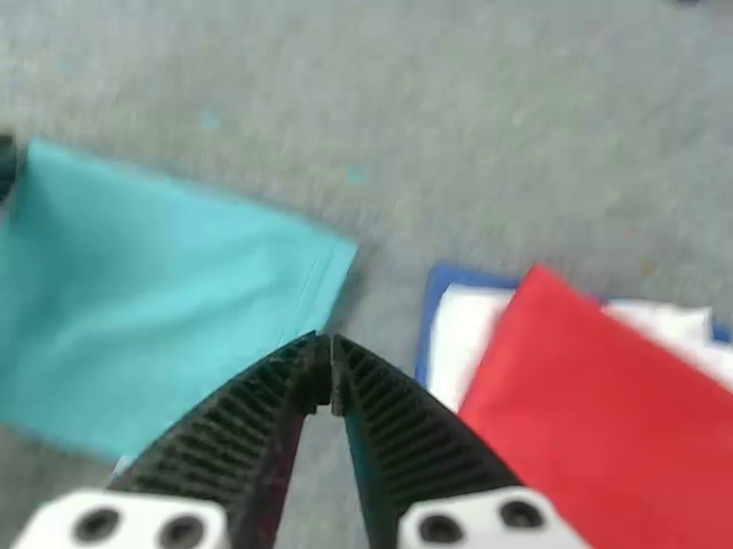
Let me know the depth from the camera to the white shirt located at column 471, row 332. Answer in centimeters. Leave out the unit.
26.5
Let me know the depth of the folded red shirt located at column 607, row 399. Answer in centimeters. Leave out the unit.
25.2
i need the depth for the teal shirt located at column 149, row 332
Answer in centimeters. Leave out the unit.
27.6
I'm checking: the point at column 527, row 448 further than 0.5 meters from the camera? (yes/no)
No.
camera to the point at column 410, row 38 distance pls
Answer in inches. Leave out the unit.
11.8
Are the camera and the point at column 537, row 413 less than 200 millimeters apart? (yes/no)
No.
